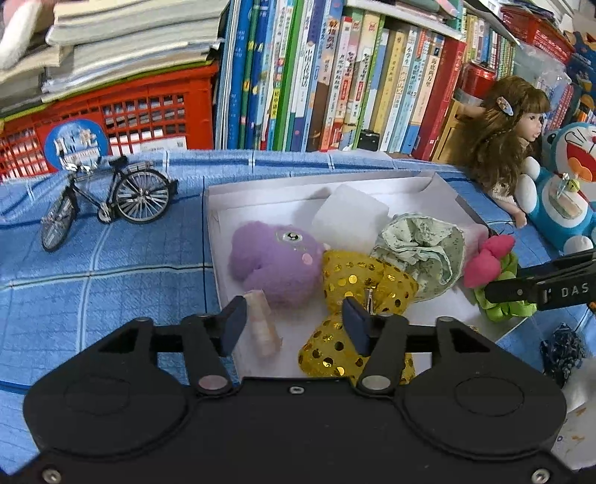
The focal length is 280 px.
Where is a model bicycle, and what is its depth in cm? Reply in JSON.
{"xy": [139, 194], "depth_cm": 26.5}
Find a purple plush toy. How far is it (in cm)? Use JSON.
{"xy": [274, 259], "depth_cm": 20.7}
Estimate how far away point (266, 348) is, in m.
0.170
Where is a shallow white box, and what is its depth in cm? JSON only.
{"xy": [280, 200], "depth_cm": 28.6}
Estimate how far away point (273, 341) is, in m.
0.173
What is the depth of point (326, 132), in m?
0.396
